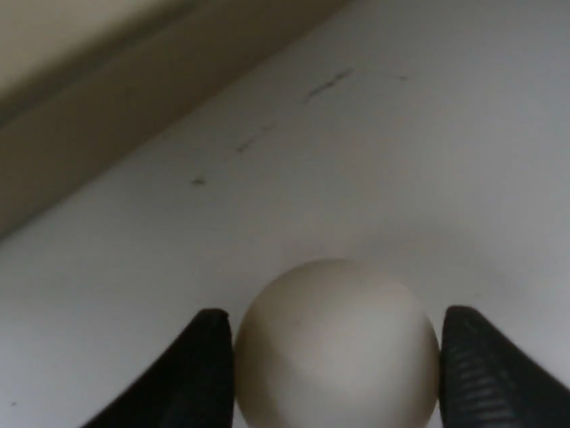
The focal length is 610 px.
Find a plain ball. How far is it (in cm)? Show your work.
Position in the image: (337, 351)
Edge pixels: (236, 343), (437, 343)
Apparent span = 437 - 236 = 201 px
Physical span ≈ 3.8 cm
Distance from the camera = focal length * physical span / apparent span = 610 * 3.8 / 201 = 11.5 cm
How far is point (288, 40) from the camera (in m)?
0.160
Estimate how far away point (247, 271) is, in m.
0.148
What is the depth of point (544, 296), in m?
0.150
